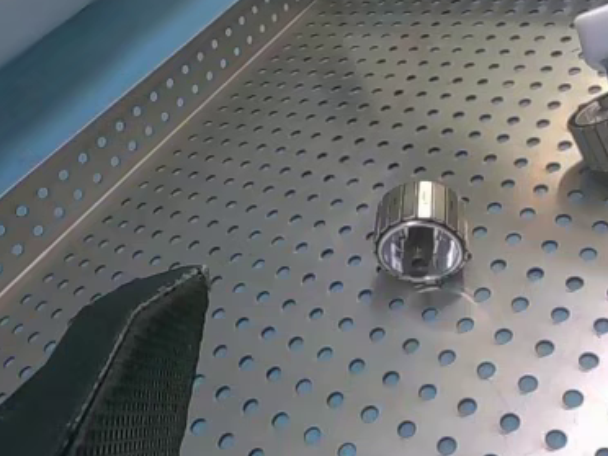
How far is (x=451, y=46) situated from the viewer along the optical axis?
0.37 metres

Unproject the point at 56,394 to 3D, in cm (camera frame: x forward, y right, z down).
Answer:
(6.8, -2.5, 1.7)

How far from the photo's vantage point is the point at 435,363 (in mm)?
225

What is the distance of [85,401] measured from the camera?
66mm

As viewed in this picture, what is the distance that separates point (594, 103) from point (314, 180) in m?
0.14

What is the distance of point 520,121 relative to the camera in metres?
0.30

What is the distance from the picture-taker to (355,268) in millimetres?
271

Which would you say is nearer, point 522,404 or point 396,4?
point 522,404

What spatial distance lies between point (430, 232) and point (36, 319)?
0.20 meters

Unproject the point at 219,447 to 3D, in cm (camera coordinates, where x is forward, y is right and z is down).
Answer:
(23.3, -2.9, 7.8)

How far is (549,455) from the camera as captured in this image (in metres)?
0.19

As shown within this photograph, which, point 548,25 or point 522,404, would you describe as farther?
point 548,25

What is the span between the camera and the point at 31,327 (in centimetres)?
31.9

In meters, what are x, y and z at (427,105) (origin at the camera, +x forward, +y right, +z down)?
(0.338, 0.066, -0.065)

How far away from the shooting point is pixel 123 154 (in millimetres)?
390

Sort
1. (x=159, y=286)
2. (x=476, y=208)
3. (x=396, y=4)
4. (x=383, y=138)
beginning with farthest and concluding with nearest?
(x=396, y=4) > (x=383, y=138) > (x=476, y=208) > (x=159, y=286)

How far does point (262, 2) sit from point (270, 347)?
27.8 cm

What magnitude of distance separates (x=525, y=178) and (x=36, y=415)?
0.24m

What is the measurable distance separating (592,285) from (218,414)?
5.65 inches

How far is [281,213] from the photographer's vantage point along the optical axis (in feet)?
1.03

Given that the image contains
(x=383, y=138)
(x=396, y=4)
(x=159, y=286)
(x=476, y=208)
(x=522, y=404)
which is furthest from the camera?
(x=396, y=4)

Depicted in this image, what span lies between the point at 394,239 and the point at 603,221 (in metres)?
0.08

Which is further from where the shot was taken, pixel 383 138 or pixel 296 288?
pixel 383 138
